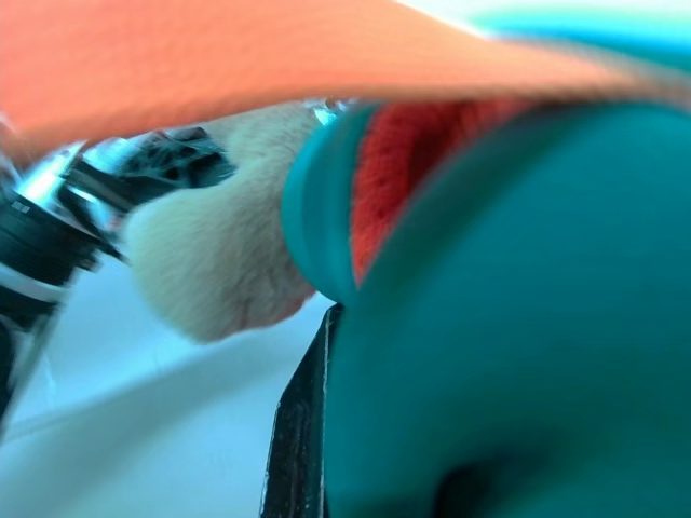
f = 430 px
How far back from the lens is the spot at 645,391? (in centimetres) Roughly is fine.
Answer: Roughly 5 centimetres.
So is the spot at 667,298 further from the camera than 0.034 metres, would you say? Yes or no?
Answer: Yes
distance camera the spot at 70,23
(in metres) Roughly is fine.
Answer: Somewhere near 0.06 metres.
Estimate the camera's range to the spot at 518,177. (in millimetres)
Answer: Depth: 57 millimetres.
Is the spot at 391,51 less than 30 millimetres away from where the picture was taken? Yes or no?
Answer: No
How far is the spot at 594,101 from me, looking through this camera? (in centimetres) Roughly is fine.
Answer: It's about 6 centimetres away.
